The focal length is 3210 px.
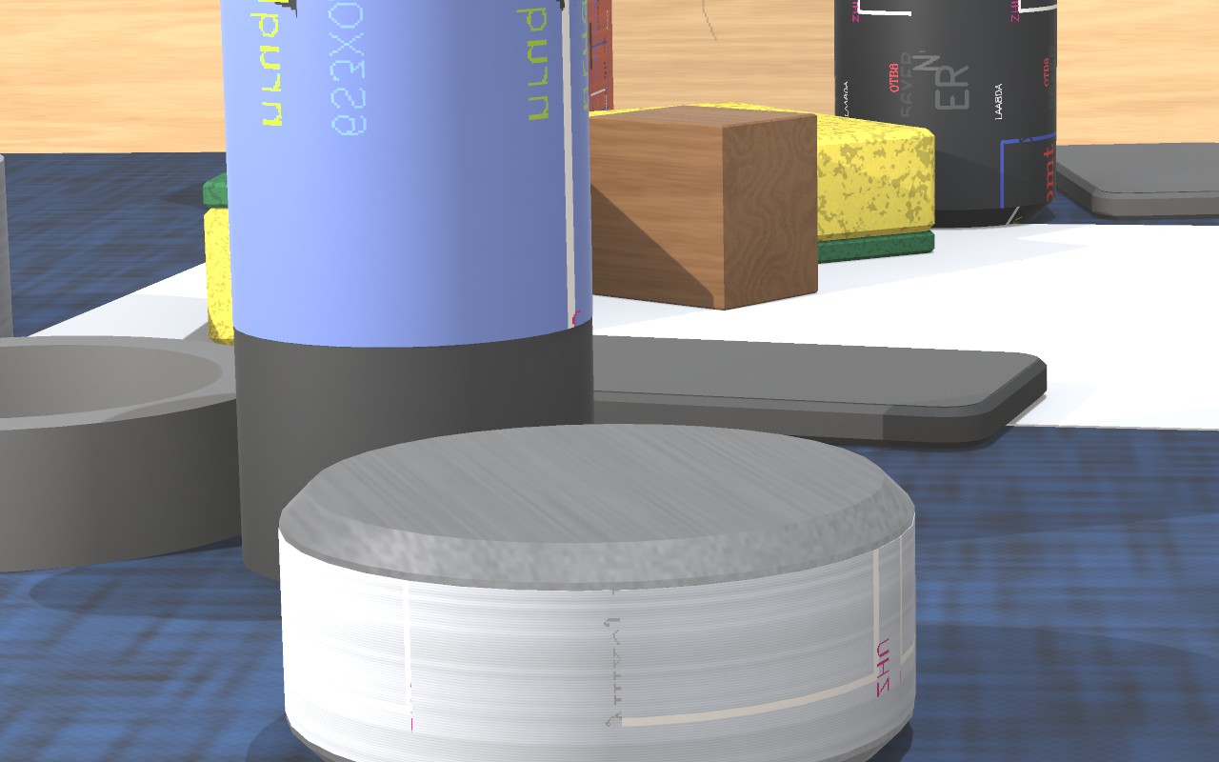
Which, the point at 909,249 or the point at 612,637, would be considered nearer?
the point at 612,637

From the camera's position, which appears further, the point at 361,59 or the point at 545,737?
the point at 361,59

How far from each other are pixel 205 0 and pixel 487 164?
29.97 inches

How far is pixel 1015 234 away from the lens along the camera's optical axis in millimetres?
924

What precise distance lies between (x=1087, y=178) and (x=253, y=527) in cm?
51.3

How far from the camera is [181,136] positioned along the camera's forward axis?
125.7 centimetres

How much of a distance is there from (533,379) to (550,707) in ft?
0.43

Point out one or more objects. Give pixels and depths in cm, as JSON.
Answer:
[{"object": "can", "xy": [599, 599], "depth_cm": 38.9}]

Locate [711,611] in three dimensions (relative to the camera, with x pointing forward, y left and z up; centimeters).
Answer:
(39.2, -1.3, -2.8)

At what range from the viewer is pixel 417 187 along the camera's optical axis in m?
0.50

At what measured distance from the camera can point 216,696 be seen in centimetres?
45.6

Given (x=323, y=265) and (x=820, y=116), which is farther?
(x=820, y=116)

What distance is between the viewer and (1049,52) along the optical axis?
94.3 centimetres

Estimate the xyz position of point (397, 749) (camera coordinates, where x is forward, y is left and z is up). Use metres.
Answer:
(0.401, 0.026, -0.046)

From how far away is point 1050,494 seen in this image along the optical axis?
579 mm

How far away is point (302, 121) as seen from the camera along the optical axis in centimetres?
50.5

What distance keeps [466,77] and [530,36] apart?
1.3 centimetres

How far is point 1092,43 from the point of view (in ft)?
3.98
